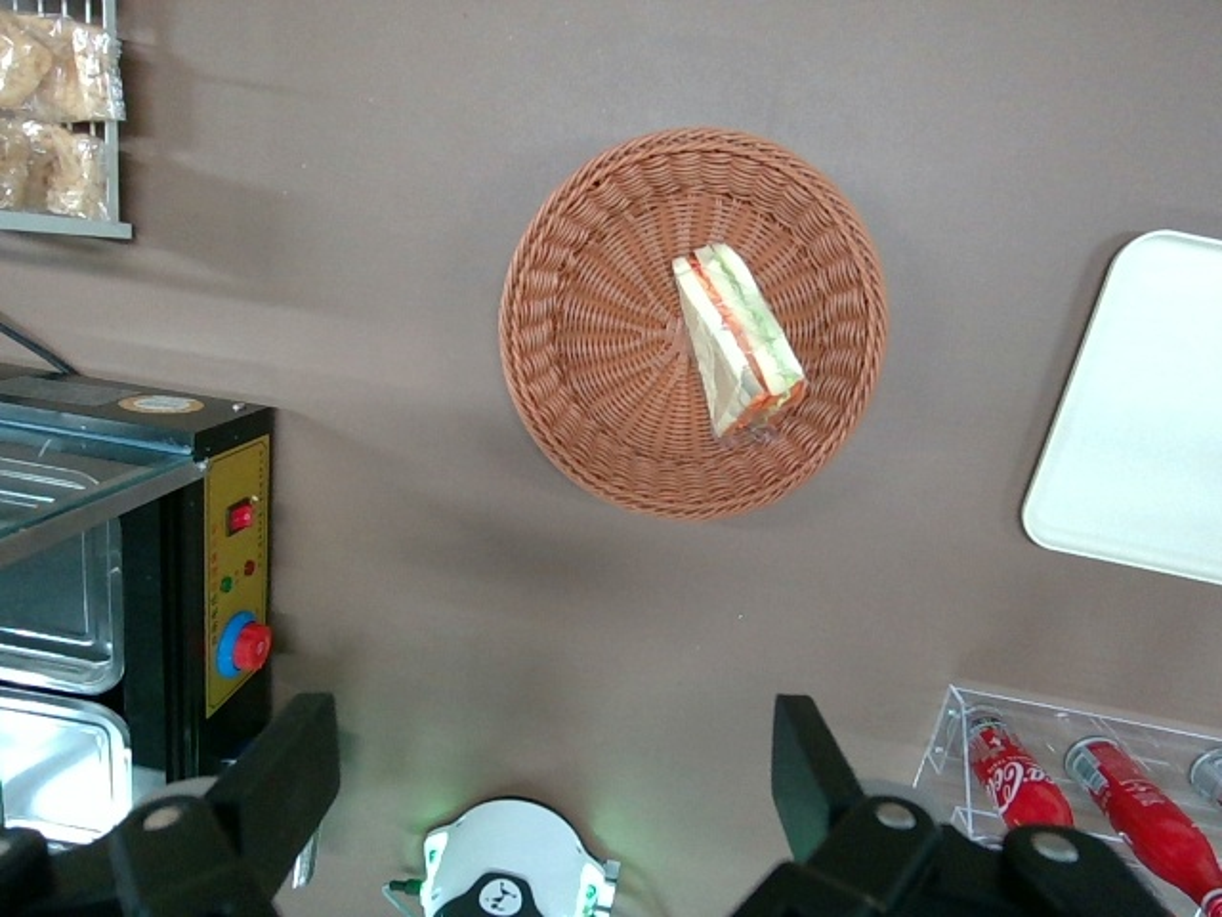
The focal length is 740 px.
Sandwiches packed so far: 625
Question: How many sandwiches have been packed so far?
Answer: 625 sandwiches

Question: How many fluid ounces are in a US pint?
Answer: There are 16 US fluid ounces in a US pint.

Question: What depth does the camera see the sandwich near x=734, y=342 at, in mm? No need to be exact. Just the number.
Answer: 517

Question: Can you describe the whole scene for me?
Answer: A grey-brown surface is seen from above, with a wrapped sandwich in a round wicker basket and a plain white tray to the right. On the left are a black appliance with a yellow control panel and a rack of bagged food, while red bottles sit in a clear container at the lower right. Dark gripper fingers and a white rounded device appear along the bottom edge.

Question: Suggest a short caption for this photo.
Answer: Wrapped sandwich in a wicker basket

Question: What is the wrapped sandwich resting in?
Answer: A round brown wicker basket

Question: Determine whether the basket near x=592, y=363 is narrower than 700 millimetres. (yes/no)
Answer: Yes.

